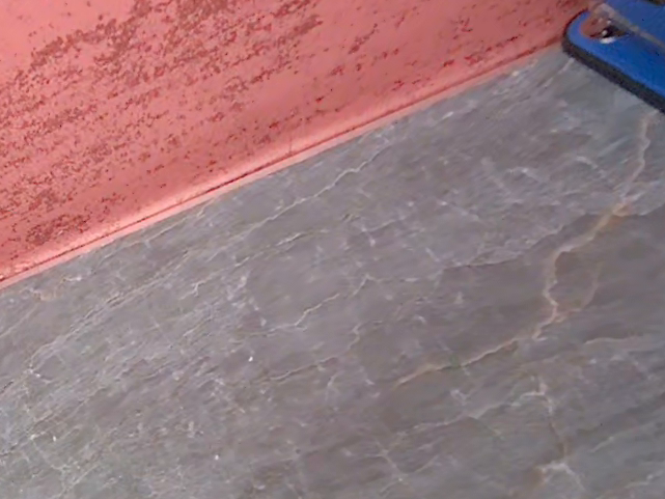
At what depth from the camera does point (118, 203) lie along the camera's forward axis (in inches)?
20.92

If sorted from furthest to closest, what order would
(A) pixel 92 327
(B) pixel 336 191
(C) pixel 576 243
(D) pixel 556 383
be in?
(B) pixel 336 191 > (A) pixel 92 327 > (C) pixel 576 243 > (D) pixel 556 383

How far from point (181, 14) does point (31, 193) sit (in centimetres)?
16.2

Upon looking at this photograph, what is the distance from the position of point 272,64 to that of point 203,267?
0.439ft

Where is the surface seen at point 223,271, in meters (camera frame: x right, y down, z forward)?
(-0.071, 0.013, 0.471)

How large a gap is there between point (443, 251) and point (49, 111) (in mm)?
262

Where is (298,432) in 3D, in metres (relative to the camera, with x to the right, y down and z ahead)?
(-0.018, 0.091, 0.384)

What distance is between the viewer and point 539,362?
15.36 inches

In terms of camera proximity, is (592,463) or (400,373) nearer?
(592,463)

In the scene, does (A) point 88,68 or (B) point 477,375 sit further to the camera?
(A) point 88,68

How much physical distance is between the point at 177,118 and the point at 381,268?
17.4 centimetres

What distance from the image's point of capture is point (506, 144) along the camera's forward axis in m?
0.488

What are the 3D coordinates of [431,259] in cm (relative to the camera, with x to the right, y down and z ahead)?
(4.8, 0.7, 44.2)

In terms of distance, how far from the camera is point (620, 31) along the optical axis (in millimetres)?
510

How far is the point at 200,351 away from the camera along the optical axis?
43.1cm

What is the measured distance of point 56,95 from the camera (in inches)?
18.00

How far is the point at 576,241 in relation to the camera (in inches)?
17.01

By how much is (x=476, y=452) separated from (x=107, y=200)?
30.9cm

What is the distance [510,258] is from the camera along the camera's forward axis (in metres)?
0.432

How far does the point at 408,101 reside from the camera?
0.537 meters

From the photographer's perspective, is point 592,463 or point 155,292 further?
point 155,292

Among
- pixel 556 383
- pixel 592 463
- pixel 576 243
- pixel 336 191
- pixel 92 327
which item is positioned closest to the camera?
pixel 592 463

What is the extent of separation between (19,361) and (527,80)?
1.200 feet
